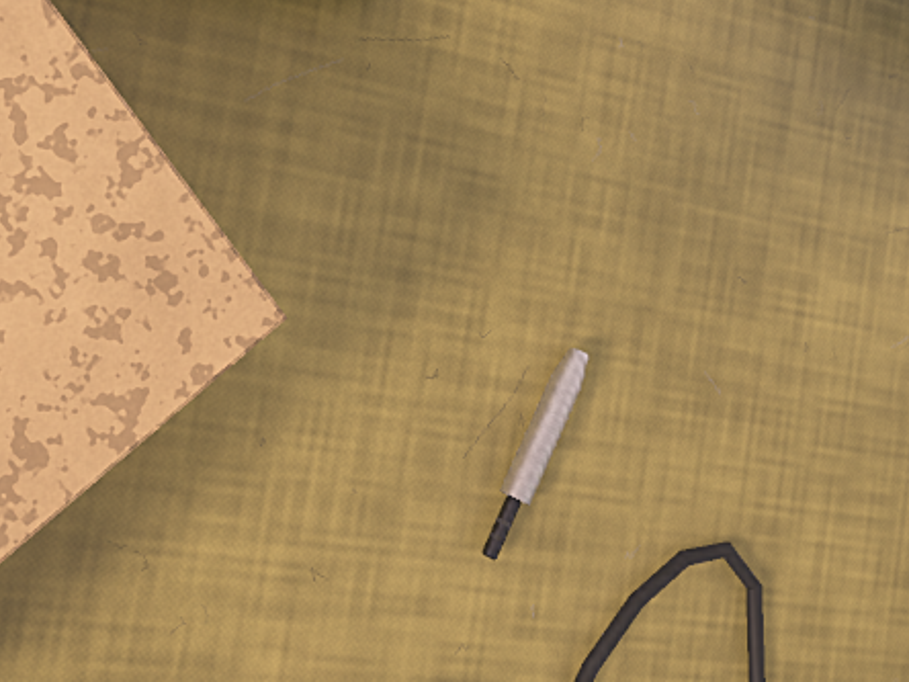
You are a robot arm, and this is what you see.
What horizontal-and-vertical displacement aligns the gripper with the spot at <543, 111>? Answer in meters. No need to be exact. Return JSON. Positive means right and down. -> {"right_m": 0.04, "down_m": -0.07}
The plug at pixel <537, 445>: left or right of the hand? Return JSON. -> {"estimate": "right"}
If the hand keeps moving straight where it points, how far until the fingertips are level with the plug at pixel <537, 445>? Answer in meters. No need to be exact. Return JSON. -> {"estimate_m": 0.13}
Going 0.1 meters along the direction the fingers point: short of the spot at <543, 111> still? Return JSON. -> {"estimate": true}
